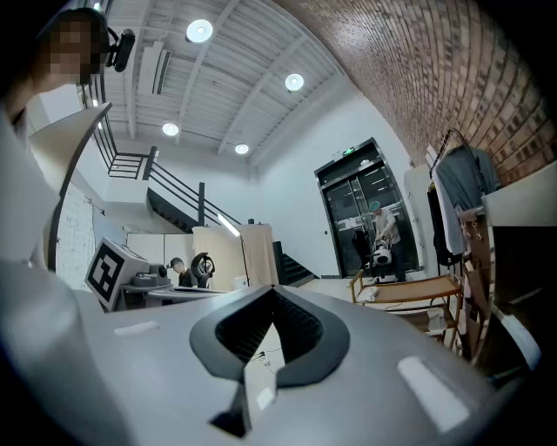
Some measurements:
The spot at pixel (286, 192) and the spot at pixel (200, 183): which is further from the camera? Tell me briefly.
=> The spot at pixel (286, 192).
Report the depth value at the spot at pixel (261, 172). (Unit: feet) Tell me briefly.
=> Somewhere near 18.9 ft.
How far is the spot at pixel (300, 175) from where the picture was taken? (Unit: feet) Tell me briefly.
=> Estimated at 13.8 ft.
